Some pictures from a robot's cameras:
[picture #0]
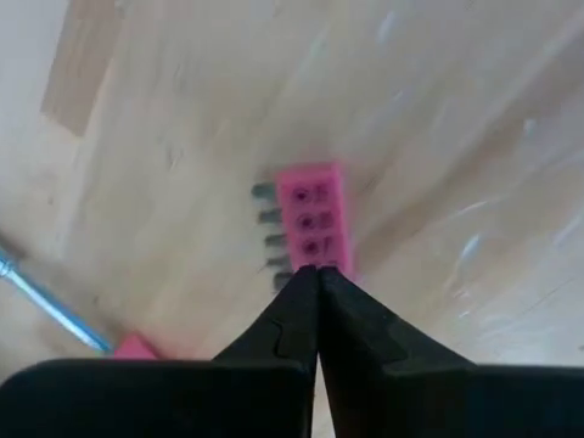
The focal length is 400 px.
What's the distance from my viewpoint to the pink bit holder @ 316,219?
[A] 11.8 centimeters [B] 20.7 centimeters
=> A
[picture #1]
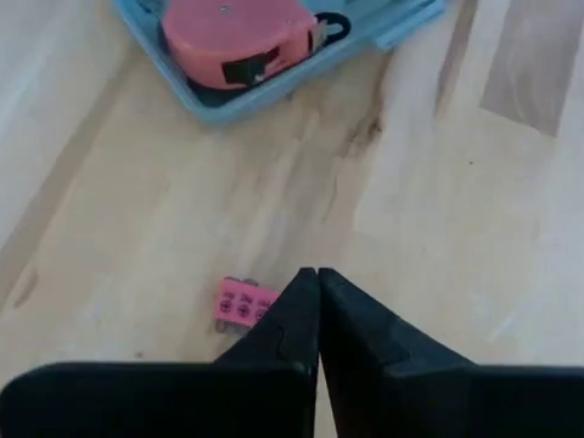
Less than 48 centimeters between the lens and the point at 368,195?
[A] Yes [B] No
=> A
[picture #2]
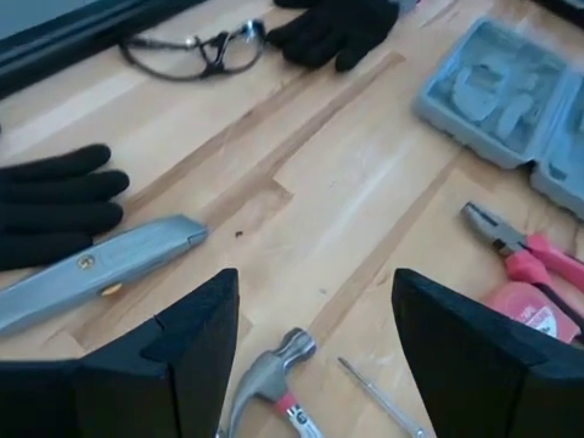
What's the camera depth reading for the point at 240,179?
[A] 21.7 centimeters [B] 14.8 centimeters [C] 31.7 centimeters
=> C
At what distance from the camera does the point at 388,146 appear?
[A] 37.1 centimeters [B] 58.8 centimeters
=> A
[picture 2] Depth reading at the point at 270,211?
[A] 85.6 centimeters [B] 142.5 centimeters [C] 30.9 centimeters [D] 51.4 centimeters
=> C
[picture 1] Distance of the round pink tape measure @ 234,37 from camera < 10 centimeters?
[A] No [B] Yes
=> A
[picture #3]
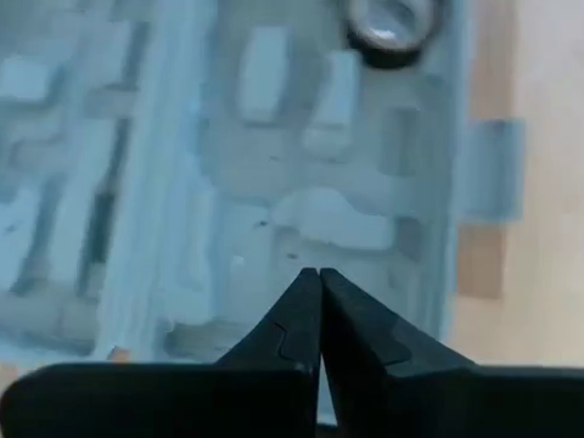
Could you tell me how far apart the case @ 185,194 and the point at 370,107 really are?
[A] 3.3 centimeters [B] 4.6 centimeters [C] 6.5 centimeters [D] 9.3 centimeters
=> D
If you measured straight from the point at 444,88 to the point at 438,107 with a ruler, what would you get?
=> 1.0 centimeters
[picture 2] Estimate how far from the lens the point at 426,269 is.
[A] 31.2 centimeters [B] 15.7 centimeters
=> A
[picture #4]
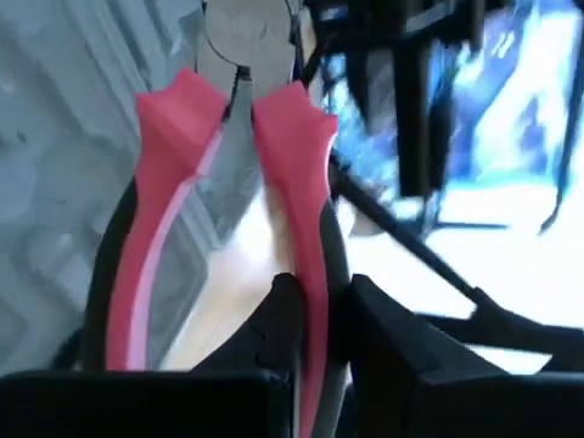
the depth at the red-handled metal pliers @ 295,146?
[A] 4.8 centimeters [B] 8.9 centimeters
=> B
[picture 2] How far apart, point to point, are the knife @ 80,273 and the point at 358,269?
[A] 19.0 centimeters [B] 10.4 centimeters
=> A
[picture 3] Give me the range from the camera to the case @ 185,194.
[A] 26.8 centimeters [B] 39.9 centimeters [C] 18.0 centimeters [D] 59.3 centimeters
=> C
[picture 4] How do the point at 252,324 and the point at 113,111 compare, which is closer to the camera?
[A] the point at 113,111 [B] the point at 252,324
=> B
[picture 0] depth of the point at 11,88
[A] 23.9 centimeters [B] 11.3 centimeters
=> B
